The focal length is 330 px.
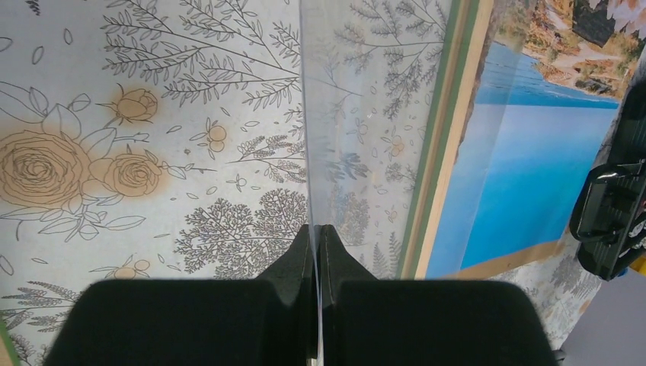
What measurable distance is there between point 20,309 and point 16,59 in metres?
0.14

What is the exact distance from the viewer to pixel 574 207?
48.6 centimetres

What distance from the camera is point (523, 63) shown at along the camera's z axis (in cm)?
30.0

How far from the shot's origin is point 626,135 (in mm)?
444

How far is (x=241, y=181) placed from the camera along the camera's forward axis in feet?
0.71

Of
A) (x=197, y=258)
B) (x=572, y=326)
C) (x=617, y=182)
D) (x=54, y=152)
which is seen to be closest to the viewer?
(x=54, y=152)

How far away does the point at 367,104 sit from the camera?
0.24 m

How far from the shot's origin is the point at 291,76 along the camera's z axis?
0.20 metres

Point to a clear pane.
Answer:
[366, 114]

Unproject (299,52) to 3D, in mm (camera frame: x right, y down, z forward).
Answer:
(-15, -83, 202)

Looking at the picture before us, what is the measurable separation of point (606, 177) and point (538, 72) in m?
0.24

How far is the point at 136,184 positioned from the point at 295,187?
0.10 m

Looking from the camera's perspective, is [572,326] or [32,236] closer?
[32,236]

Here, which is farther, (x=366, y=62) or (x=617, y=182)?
(x=617, y=182)

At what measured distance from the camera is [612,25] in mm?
346

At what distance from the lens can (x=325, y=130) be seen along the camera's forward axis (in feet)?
0.77

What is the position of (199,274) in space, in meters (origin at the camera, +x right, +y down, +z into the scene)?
(-0.088, 0.062, 0.230)

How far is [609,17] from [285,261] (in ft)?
1.44
